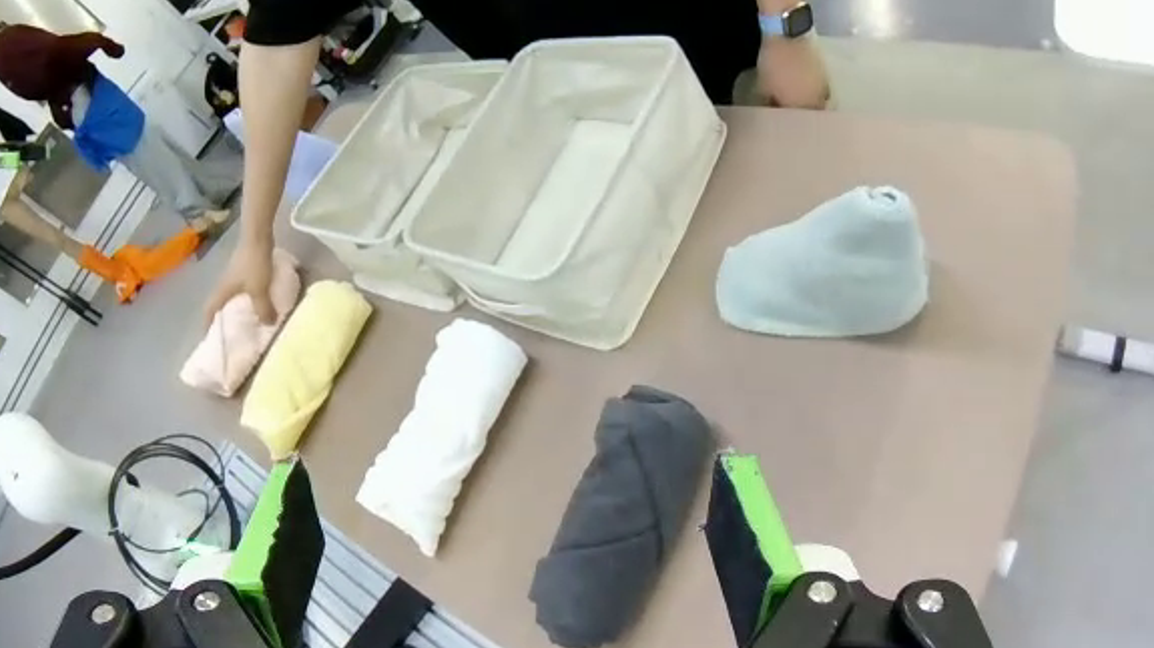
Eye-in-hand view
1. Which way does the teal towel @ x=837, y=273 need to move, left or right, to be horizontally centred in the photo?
left
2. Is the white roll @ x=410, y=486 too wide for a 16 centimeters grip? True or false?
false
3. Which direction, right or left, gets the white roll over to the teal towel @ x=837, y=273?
right
